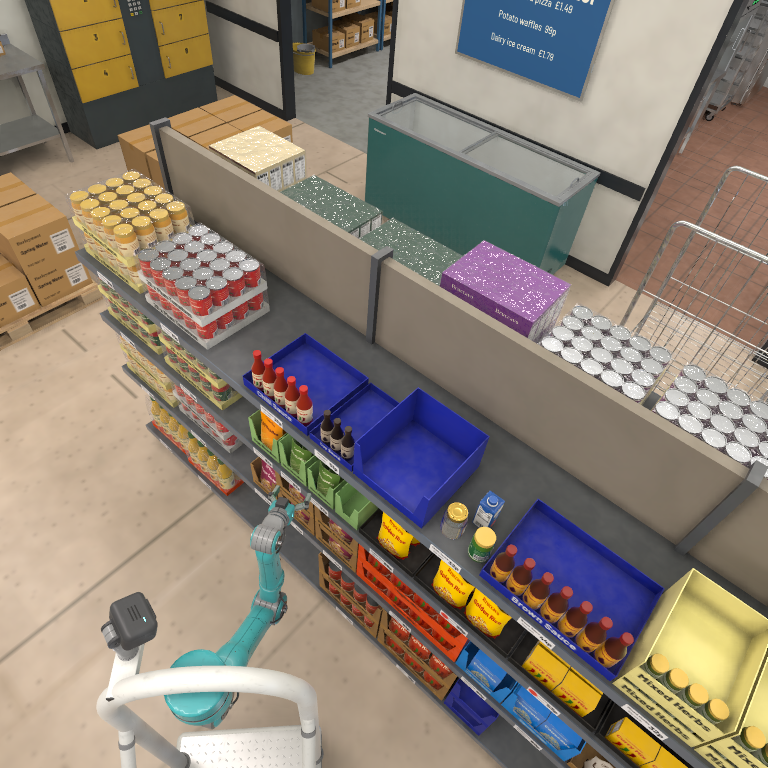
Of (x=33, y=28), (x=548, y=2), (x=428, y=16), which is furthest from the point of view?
(x=33, y=28)

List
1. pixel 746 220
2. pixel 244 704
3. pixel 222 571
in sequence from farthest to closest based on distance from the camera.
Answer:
pixel 746 220
pixel 222 571
pixel 244 704

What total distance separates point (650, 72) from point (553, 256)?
1.351 meters

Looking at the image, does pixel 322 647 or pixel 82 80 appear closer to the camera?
pixel 322 647

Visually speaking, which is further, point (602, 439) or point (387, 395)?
point (387, 395)

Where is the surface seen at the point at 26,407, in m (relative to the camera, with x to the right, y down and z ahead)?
(-2.244, 0.148, 3.583)

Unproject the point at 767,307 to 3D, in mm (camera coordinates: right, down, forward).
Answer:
(3206, -640, 4771)

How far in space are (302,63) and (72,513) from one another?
6.168 metres

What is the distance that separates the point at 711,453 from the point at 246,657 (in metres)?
1.394

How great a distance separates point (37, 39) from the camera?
521.4cm

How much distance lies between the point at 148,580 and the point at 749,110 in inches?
345.85

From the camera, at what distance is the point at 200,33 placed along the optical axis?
5812 millimetres

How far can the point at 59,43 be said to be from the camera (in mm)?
4975

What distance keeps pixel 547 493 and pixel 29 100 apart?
605.0 centimetres

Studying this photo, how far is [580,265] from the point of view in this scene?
191.66 inches

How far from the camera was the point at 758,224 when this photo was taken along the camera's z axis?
562.1 centimetres

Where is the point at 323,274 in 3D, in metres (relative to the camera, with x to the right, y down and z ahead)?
(-0.231, -0.419, 2.182)

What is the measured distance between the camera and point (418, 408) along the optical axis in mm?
1903

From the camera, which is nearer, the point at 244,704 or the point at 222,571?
the point at 244,704

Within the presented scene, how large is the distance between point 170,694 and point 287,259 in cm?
155.7

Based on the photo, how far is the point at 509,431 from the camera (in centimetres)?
195.6

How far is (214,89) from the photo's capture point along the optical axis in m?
6.295

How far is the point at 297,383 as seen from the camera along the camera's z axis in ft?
6.673
